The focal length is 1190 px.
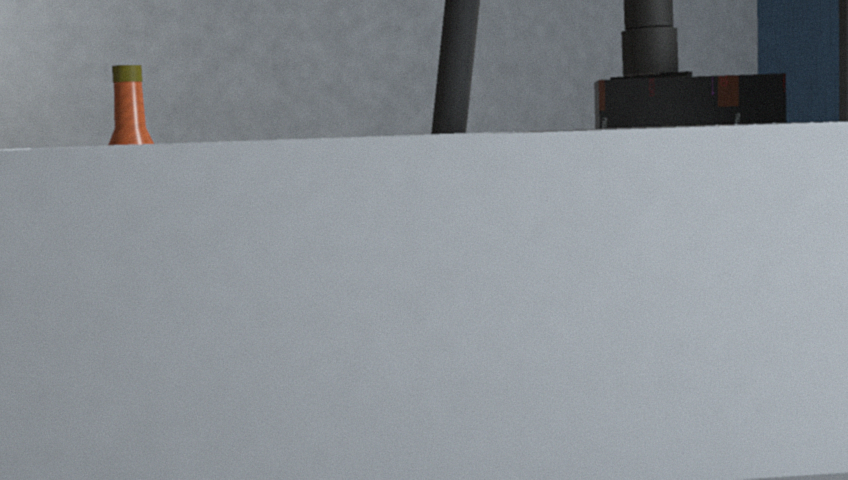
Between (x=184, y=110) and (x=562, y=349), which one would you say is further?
(x=184, y=110)

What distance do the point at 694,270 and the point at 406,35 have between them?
3418mm

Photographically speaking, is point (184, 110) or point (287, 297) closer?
point (287, 297)

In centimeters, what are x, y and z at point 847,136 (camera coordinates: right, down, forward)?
(26.0, -6.4, 73.1)

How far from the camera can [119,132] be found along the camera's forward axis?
1.220m

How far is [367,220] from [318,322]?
6.7cm

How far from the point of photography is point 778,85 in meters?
1.247

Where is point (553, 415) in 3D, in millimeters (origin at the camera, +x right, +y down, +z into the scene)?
(79, 107, 727)

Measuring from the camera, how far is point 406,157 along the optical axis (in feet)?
2.309

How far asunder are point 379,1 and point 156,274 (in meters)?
3.406

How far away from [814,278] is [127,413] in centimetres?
42.5

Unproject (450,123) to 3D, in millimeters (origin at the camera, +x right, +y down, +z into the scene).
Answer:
(35, -153, 1560)

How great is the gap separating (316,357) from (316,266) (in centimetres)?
5.5

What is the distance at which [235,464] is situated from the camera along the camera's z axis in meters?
0.709

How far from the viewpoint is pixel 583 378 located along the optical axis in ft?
2.384

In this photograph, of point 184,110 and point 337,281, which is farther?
point 184,110

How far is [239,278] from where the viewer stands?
700mm

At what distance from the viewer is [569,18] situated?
4.424m

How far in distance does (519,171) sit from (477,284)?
0.237ft

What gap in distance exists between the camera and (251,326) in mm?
703

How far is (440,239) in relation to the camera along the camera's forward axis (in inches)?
27.96
